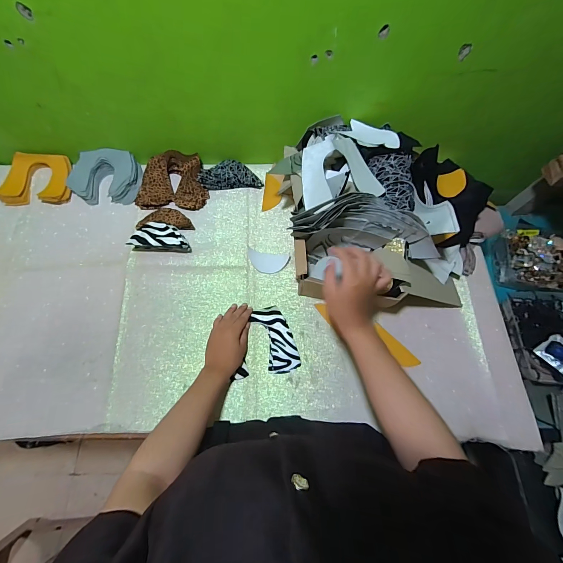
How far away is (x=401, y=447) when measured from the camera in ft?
1.319

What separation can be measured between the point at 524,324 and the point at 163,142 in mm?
923

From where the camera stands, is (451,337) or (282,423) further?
(451,337)

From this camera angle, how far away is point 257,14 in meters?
0.443

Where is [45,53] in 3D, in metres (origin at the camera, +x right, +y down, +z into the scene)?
(-0.404, -0.389, 0.475)

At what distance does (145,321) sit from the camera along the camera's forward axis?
611 mm

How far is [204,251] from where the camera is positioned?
669 mm

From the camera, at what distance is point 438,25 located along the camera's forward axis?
1.542 ft

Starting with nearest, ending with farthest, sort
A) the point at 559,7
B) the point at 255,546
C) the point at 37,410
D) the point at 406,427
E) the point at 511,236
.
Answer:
the point at 255,546 → the point at 406,427 → the point at 559,7 → the point at 37,410 → the point at 511,236

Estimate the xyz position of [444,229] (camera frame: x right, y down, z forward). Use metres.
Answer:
(0.263, -0.087, 0.507)

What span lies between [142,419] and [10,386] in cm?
26.4

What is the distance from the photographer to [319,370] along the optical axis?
1.976ft

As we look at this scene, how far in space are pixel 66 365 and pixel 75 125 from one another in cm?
49.9

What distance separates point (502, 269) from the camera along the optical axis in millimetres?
787

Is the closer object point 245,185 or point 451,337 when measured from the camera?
point 451,337

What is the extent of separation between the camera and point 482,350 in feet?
2.023

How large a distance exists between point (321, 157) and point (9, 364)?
0.702m

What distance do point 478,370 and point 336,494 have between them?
0.470 meters

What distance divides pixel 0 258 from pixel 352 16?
83.0 cm

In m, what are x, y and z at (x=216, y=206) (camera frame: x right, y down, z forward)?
(-0.157, -0.182, 0.713)

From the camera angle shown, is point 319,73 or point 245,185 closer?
point 319,73

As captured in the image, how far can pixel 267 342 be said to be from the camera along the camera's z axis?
606 mm

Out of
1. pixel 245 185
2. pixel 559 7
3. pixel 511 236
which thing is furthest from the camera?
pixel 511 236
